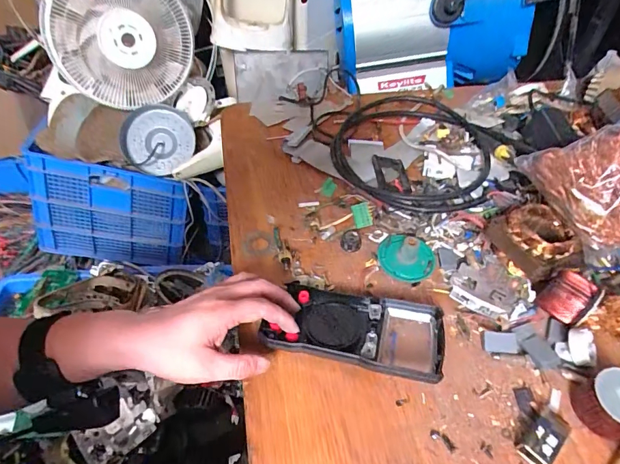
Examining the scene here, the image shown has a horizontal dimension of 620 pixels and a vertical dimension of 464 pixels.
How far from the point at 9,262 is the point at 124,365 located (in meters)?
1.19

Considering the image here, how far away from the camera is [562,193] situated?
1.453ft

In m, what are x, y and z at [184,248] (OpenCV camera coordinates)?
(-0.380, 0.049, 1.209)

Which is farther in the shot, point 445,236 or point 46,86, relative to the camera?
point 46,86

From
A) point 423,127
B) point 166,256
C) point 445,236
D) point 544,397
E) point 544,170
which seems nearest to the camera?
point 544,397

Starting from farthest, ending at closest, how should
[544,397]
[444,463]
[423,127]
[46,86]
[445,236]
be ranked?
[46,86] → [423,127] → [445,236] → [544,397] → [444,463]

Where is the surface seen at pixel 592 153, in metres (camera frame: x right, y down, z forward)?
(0.310, -0.086, 0.438)

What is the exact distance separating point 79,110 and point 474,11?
3.197 feet

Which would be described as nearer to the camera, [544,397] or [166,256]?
[544,397]

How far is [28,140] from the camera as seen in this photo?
106.4 cm

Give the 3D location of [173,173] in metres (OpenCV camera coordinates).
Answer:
(-0.350, -0.149, 1.019)

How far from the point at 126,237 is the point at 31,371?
2.922ft

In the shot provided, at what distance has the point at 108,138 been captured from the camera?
1023 mm

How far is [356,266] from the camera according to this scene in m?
0.48

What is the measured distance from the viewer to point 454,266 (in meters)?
0.48

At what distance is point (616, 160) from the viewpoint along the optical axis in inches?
16.56

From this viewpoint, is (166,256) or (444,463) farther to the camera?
(166,256)

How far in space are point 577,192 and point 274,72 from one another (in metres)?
0.79

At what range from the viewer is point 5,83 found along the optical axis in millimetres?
1075

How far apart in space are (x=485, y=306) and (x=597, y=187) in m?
0.17

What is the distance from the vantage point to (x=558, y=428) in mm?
350

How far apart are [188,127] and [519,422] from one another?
0.95 metres

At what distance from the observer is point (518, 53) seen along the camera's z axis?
96.1 cm
